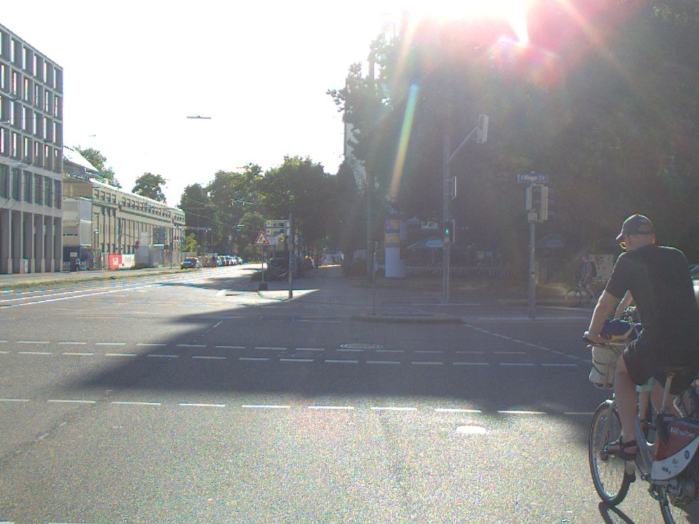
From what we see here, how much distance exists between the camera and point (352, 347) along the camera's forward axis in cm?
1841

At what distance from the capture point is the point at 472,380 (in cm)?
1384

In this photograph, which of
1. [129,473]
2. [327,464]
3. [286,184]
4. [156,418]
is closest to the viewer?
[129,473]

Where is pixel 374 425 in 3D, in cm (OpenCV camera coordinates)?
(25, 152, 996)

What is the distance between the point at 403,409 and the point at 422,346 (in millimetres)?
7771

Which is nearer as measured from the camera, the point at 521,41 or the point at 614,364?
the point at 614,364

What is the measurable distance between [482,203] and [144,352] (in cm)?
2956

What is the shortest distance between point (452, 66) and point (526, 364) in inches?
1212

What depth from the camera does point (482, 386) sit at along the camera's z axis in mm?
13132

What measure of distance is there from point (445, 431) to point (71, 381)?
17.7 ft

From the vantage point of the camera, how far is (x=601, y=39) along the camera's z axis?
44.4 m

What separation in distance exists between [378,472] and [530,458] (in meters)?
1.44

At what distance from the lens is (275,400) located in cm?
1155

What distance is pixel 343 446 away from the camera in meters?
8.83

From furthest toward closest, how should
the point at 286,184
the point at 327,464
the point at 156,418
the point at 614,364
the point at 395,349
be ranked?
1. the point at 286,184
2. the point at 395,349
3. the point at 156,418
4. the point at 327,464
5. the point at 614,364

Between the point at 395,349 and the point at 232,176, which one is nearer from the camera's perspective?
the point at 395,349

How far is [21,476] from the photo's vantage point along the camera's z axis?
7291 millimetres

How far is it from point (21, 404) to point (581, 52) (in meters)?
37.6

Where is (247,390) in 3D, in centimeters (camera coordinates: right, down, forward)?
(-124, 149, 1249)

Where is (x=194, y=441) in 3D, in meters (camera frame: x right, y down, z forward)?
(-1.33, 1.47, 8.83)

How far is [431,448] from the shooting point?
28.8ft

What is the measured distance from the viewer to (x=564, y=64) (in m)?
42.0
